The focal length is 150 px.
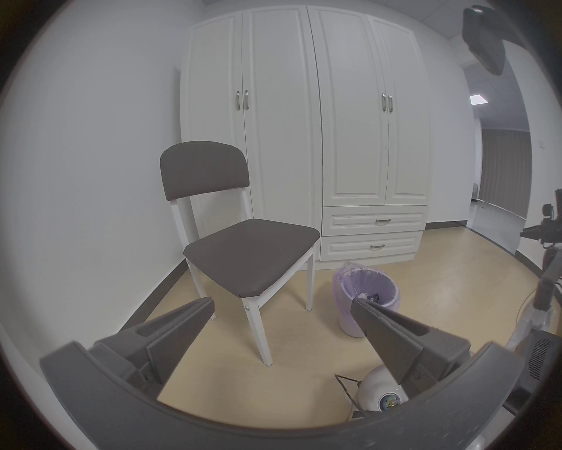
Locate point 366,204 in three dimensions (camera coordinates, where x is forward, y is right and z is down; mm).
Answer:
(818, 501, -125)

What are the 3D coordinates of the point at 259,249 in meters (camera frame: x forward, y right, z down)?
(0.443, -0.062, 0.069)

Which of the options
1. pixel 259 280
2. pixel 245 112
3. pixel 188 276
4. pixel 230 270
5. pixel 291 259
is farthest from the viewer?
pixel 188 276

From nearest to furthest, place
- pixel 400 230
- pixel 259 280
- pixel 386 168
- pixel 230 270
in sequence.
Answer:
pixel 259 280 < pixel 230 270 < pixel 386 168 < pixel 400 230

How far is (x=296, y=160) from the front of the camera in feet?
2.470

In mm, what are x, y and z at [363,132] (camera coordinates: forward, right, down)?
(674, 441, -500)

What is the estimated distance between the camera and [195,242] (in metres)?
0.510

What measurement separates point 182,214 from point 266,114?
81.1 cm

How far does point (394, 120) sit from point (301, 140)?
0.566 meters

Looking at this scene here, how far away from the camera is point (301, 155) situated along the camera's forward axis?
2.432 ft

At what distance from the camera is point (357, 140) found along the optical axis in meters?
0.692

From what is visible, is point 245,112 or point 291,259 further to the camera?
point 245,112

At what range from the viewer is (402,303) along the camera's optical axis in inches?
24.72

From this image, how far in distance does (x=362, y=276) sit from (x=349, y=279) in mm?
75

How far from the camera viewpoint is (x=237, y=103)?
25.35 inches

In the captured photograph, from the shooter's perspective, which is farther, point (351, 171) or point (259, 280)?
point (351, 171)

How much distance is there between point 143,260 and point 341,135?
1.292m

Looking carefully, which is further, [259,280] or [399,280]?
[399,280]

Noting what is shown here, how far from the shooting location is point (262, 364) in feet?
1.497

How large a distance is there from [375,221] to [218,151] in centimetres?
93.4

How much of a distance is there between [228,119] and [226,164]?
12.57 inches

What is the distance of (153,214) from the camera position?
76.3cm

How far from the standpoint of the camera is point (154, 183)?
75.7cm
